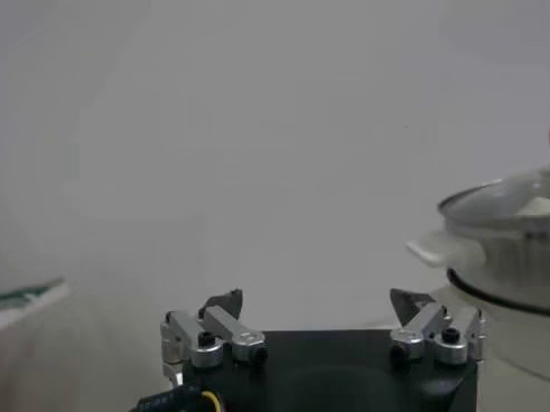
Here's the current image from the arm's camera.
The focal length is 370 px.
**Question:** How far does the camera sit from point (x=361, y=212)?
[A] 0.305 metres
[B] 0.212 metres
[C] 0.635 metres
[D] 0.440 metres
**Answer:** [C]

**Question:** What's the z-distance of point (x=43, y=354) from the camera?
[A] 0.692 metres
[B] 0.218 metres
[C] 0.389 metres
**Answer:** [A]

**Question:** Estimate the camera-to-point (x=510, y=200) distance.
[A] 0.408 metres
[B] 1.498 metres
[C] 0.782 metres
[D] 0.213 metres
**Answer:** [A]

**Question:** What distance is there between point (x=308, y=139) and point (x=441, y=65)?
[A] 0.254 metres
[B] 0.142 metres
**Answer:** [A]

